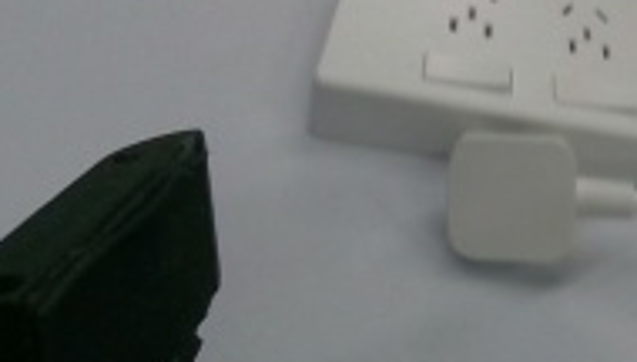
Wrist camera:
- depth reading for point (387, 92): 23 centimeters.
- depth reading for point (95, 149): 24 centimeters.
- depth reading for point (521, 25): 26 centimeters.
